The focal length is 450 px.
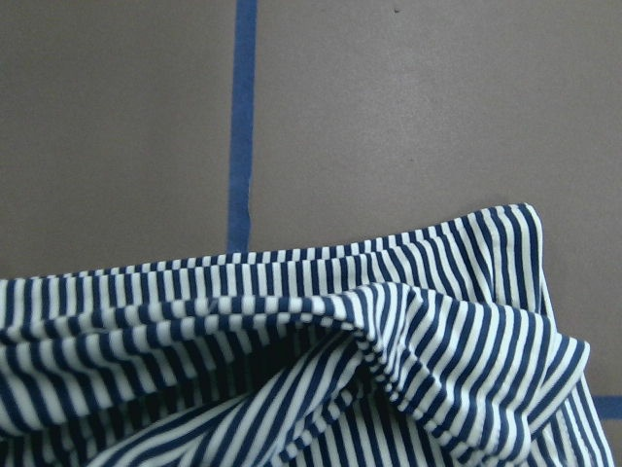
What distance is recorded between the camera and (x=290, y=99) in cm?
20.5

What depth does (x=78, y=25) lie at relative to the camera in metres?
0.200

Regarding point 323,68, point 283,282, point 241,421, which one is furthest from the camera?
point 323,68

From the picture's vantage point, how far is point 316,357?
0.565 ft

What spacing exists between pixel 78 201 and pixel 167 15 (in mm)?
95

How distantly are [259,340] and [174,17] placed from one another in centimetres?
15.1

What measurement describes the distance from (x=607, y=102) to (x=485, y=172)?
0.260 feet

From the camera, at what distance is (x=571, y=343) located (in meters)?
0.192

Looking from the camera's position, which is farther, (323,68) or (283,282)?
(323,68)

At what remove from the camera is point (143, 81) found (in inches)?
7.86

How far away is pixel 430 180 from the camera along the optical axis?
20.5cm

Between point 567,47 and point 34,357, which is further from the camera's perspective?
point 567,47

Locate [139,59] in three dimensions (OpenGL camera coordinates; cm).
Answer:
(-7.7, 7.7, -20.1)

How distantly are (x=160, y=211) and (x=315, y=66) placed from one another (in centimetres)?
9.7

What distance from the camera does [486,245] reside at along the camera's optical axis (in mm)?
199

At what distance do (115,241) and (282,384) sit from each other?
0.089 meters

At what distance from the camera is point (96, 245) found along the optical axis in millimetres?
184

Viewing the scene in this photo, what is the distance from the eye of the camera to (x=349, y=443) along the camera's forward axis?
0.588ft

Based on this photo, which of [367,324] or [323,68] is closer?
[367,324]

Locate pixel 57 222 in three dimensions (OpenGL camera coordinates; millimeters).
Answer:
(-104, 4, -183)

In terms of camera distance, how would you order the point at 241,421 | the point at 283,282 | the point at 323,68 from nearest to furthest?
the point at 241,421 → the point at 283,282 → the point at 323,68

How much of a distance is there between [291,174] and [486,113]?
10.0 cm

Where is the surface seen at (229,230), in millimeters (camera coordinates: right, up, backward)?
(-35, 1, -189)
